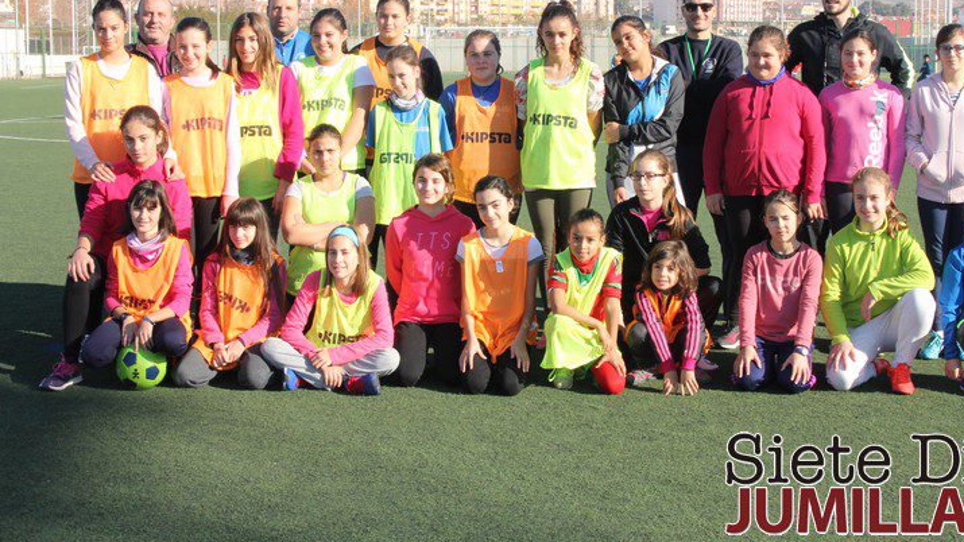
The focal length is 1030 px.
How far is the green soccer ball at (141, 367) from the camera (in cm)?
463.1
